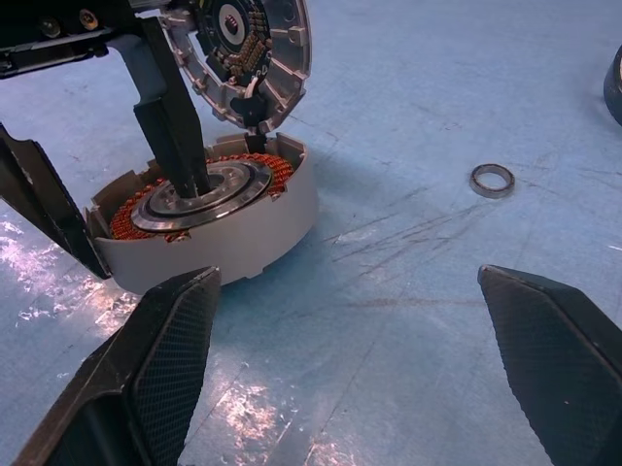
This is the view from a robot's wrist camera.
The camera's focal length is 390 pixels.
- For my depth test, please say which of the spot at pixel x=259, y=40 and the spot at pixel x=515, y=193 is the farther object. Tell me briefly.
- The spot at pixel x=515, y=193, by depth.
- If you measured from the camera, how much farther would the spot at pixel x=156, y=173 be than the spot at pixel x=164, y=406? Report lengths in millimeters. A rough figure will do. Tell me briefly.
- Approximately 113 millimetres.
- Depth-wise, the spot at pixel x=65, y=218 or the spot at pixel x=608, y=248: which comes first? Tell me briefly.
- I'd say the spot at pixel x=65, y=218.
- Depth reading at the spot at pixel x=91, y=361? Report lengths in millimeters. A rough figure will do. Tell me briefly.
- It's about 65 millimetres away.
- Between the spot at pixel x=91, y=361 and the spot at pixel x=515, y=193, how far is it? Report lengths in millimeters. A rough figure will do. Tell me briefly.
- Estimated: 189 millimetres.
